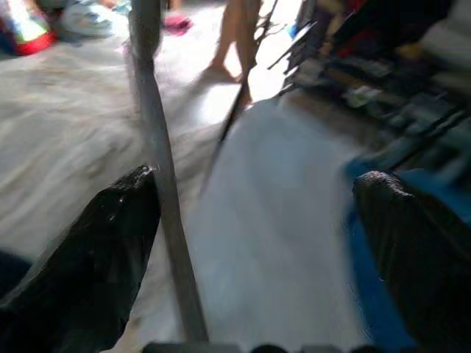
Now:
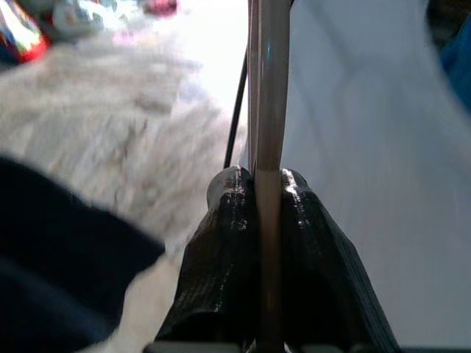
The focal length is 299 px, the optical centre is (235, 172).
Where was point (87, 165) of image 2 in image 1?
[59, 176]
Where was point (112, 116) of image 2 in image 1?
[97, 128]
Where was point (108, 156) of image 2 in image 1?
[83, 169]
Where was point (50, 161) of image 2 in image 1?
[20, 163]
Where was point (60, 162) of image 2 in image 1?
[31, 166]
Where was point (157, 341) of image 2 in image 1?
on the gripper
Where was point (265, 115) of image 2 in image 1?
moved
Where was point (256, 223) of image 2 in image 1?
on the gripper
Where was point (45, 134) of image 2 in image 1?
[24, 134]
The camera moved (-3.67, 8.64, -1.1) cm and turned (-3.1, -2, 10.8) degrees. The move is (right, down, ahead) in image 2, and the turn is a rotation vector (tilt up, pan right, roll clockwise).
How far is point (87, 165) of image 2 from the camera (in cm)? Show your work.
In image 1: (59, 176)
Lens distortion: small
Corrected for the turn = (59, 176) rotated by (3.1, 2, -10.8) degrees = (75, 191)
Parallax in y = 191 - 165 = 26 px
Pixels from centre = 191 - 172 = 19 px
Depth = (focal length * move down - pixels from centre * move ahead) / parallax = (299 * 8.64 - 19 * (-1.1)) / 26 = (2583.36 - (-20.9)) / 26 = 2604.26 / 26 = 100.2 cm
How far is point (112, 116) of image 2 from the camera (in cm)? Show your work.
In image 1: (97, 128)
Lens distortion: small
Corrected for the turn = (97, 128) rotated by (3.1, 2, -10.8) degrees = (101, 138)
Parallax in y = 138 - 116 = 22 px
Pixels from centre = 138 - 172 = -34 px
Depth = (focal length * move down - pixels from centre * move ahead) / parallax = (299 * 8.64 - (-34) * (-1.1)) / 22 = (2583.36 - 37.4) / 22 = 2545.96 / 22 = 115.7 cm
